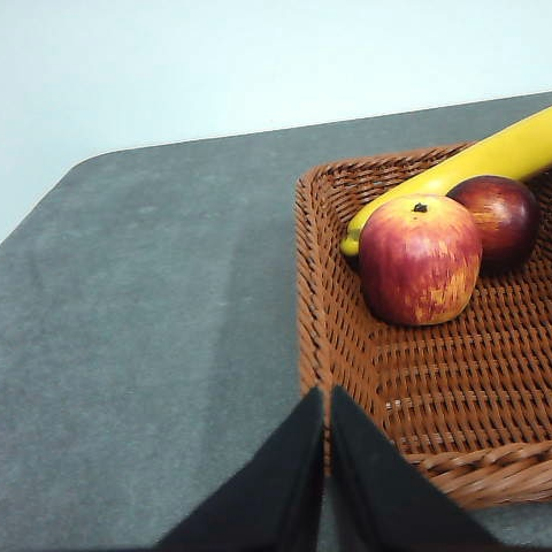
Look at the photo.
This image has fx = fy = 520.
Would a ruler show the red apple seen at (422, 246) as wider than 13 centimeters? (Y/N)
N.

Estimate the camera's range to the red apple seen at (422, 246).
27.0 centimeters.

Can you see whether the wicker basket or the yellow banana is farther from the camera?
The yellow banana.

